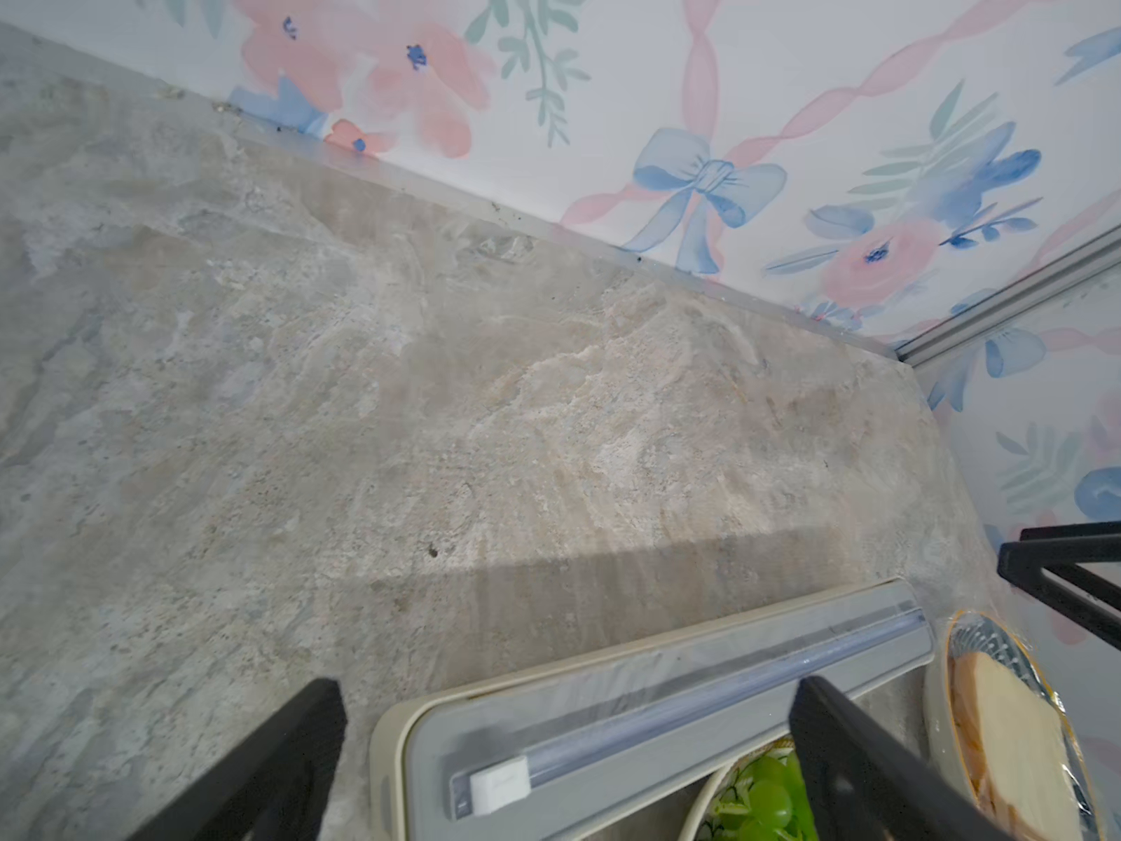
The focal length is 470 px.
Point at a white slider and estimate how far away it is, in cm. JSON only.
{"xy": [498, 788], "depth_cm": 15.1}
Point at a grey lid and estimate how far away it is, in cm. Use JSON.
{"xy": [600, 699], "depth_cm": 18.5}
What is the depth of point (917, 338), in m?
0.705
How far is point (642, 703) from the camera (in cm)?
19.3
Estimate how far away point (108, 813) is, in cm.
15.1
